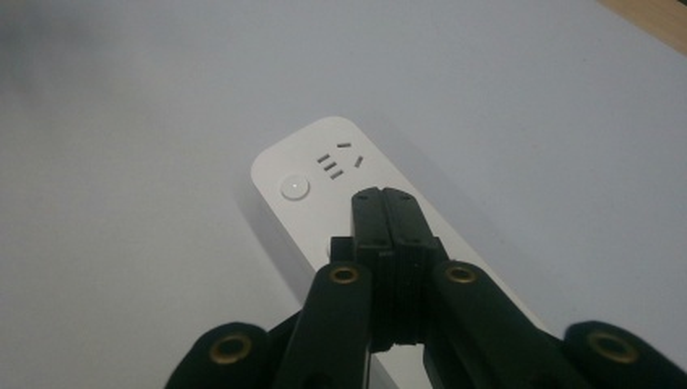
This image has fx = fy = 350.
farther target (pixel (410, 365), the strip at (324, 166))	strip at (324, 166)
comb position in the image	no comb in view
